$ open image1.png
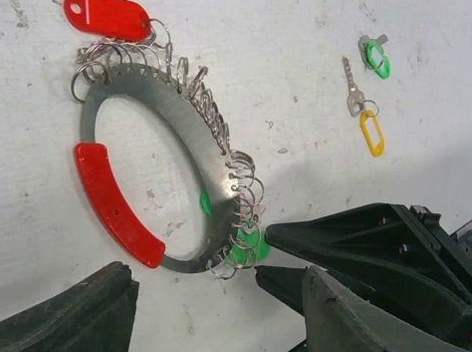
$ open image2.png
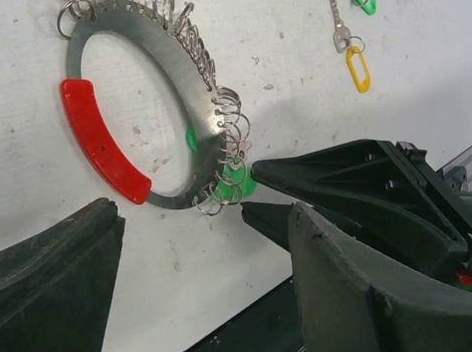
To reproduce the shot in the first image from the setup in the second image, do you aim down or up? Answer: up
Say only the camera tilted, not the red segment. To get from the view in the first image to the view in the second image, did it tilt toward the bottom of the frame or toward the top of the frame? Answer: toward the bottom of the frame
